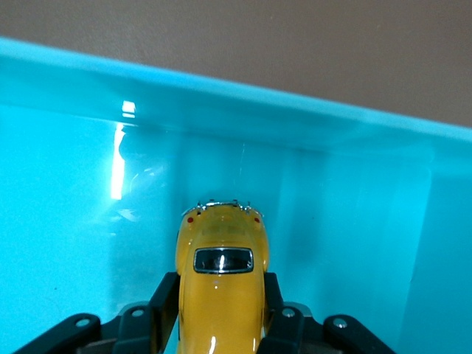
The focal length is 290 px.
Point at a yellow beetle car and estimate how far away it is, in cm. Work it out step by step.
Position in the image: (222, 254)
Edge pixels: (181, 277), (263, 277)
Apparent size = 263 - 181 = 82 px
True size: about 3.9 cm
Depth = focal length * true size / apparent size = 290 * 3.9 / 82 = 13.8 cm
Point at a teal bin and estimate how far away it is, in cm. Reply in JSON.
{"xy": [113, 145], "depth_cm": 16.4}
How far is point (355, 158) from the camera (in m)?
0.195
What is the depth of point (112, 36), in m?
0.161
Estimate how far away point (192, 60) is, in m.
0.171
